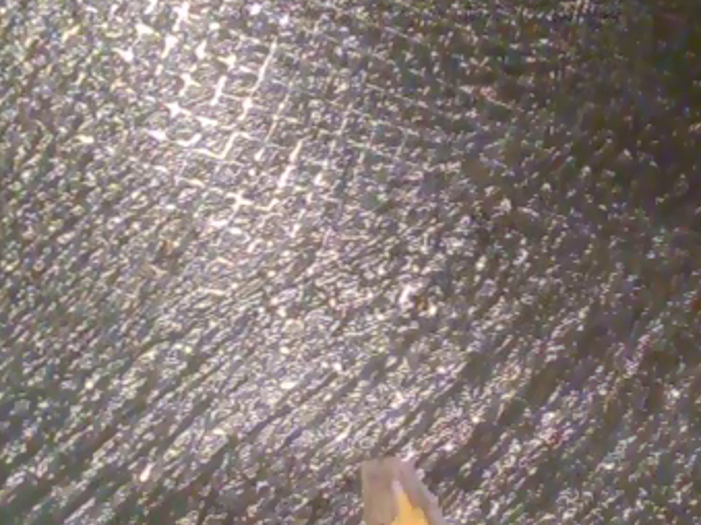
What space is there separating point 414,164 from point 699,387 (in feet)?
0.33

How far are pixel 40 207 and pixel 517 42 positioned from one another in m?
0.14

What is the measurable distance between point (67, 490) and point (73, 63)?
11.9 centimetres

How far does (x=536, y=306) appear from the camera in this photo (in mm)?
348

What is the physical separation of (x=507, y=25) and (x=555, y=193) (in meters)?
0.05

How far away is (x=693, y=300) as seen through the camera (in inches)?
13.71

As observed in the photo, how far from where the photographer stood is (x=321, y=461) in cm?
33.7

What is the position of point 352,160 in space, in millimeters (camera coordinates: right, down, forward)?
(1, -29, 357)

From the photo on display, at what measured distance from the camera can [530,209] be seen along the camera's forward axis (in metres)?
0.35

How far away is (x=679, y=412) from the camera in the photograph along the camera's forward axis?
1.115ft

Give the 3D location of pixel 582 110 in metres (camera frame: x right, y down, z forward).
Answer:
(0.067, -0.044, 0.362)

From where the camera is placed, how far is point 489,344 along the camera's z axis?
0.34 meters

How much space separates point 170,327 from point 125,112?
0.205 feet

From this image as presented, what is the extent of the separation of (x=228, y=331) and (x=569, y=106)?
0.12 meters

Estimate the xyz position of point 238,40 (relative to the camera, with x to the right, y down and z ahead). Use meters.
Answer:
(-0.031, -0.063, 0.365)

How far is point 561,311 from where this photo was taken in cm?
34.7

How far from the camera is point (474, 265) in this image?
35.0 cm

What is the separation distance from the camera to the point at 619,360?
34.4cm
